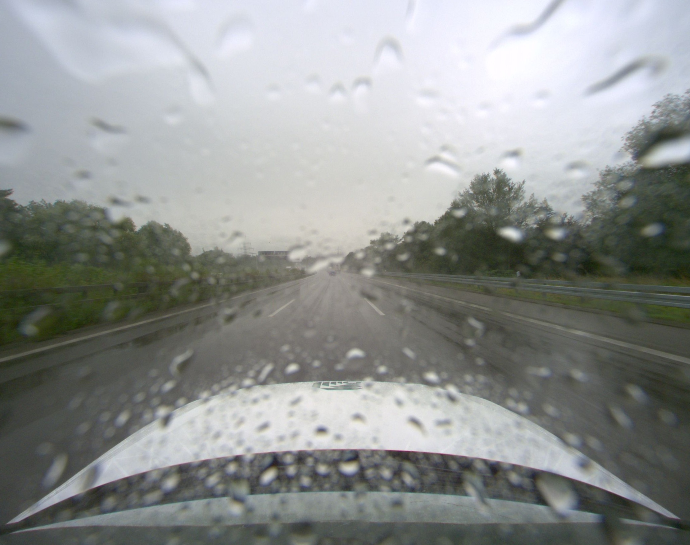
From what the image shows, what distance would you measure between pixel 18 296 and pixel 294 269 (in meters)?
50.8

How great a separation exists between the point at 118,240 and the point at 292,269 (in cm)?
2910

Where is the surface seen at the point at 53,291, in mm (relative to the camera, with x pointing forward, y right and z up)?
(7487, -7633, -476)

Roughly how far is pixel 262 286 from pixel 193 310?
56.3 feet

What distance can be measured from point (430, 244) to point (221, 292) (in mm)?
43401

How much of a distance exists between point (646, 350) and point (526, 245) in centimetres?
3063

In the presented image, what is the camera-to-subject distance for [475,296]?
15.9 metres

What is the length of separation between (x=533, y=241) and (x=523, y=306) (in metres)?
25.8

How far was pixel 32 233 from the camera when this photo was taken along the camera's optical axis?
47175mm

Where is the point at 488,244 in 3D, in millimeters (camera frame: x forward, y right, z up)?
(38315, 17997, 3499)

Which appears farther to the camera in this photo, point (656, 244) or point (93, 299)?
point (656, 244)

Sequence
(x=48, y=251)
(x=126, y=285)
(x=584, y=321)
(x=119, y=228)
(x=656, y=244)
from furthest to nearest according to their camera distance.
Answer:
1. (x=119, y=228)
2. (x=48, y=251)
3. (x=656, y=244)
4. (x=126, y=285)
5. (x=584, y=321)

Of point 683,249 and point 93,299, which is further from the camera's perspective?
point 683,249

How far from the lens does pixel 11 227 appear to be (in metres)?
40.9

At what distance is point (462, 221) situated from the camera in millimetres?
38781

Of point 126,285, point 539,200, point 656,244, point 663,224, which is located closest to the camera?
point 126,285

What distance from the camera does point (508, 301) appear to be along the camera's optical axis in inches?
523

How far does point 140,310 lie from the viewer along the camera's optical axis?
10.6 metres

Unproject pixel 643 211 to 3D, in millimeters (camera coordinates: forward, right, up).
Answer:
(17495, 16752, 3412)

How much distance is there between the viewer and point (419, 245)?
2868 inches

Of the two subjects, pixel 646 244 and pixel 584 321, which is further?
pixel 646 244

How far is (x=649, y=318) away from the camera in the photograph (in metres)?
8.31

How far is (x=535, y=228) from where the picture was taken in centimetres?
3421
